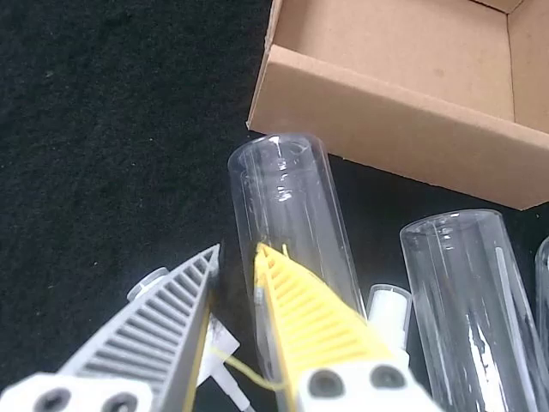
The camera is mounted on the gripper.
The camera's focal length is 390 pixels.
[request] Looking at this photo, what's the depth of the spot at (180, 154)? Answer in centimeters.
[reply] 18.8 cm
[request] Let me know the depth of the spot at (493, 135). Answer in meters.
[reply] 0.152 m
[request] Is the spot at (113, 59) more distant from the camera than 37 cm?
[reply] No
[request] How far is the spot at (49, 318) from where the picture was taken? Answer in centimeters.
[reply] 15.1 cm
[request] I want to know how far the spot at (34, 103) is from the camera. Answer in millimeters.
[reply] 188 mm
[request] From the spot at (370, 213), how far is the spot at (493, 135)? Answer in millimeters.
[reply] 63 mm
